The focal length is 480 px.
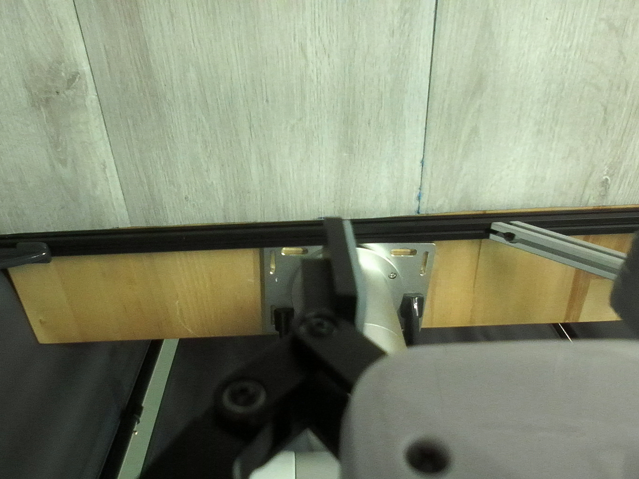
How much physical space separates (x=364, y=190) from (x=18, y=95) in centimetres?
34.5

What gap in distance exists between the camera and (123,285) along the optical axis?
0.545 m

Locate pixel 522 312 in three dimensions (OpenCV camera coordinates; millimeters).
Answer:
(240, 87, 583)

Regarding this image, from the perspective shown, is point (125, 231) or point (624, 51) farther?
point (125, 231)

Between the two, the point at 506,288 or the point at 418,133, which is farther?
the point at 506,288

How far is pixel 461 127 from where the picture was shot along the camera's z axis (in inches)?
18.39

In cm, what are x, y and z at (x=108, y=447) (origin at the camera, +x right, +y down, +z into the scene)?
(-29.9, 29.6, 66.3)

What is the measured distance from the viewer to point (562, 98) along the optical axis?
1.503 ft

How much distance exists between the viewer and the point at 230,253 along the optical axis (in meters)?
0.530

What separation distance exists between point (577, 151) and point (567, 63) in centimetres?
8.9

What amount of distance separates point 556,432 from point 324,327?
50 mm

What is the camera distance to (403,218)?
511mm

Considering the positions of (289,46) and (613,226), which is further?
(613,226)

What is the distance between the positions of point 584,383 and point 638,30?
18.55 inches

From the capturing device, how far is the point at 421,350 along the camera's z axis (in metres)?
0.083

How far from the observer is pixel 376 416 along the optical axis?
73 millimetres

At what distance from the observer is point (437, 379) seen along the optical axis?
0.077 meters
